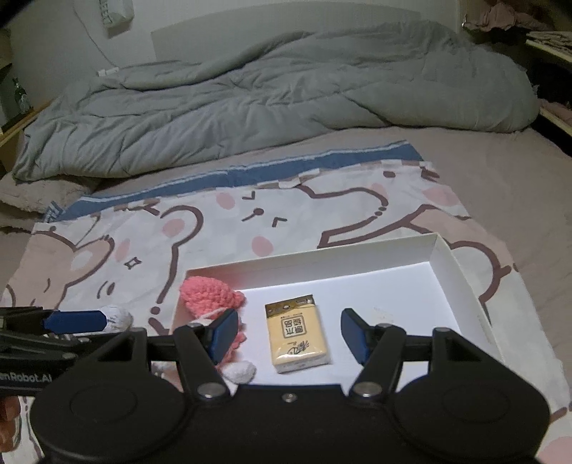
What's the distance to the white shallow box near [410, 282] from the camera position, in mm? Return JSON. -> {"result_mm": 303}
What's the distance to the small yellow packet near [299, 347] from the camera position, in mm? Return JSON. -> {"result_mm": 242}
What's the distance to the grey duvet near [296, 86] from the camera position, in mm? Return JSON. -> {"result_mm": 591}
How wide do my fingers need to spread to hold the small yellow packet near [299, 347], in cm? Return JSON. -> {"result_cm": 5}
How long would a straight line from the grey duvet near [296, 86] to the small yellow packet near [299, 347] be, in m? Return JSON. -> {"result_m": 0.62}
